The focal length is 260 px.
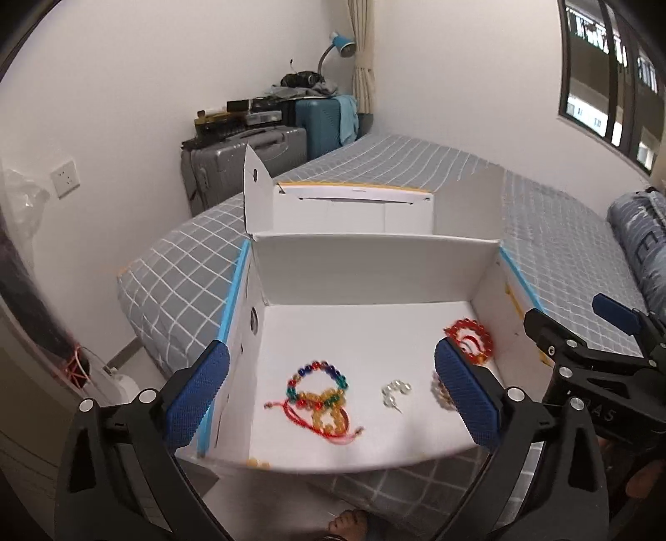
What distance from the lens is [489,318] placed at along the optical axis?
0.324 metres

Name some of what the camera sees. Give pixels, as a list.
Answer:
- red cord [299, 420]
- multicolour bead bracelet [319, 381]

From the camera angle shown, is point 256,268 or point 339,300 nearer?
point 256,268

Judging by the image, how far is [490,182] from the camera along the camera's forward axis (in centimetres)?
32.5

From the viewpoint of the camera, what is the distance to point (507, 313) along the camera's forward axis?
0.925 feet

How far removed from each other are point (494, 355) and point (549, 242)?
60.0 cm

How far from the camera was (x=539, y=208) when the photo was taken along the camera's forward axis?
2.536ft

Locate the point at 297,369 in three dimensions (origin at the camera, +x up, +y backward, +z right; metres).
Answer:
(-0.116, -0.291, -0.040)

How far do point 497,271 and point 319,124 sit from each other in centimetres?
93.1

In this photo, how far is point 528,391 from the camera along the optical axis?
22.0 centimetres

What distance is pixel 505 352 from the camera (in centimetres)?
27.8

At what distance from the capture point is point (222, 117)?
0.738 meters

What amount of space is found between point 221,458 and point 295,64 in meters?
1.420

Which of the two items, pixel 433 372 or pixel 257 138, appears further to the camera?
pixel 257 138

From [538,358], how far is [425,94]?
1.288 m

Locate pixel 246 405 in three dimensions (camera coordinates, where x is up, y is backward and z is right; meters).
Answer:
(-0.135, -0.225, -0.086)

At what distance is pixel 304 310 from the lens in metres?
0.358

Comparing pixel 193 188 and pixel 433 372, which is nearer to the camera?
pixel 433 372
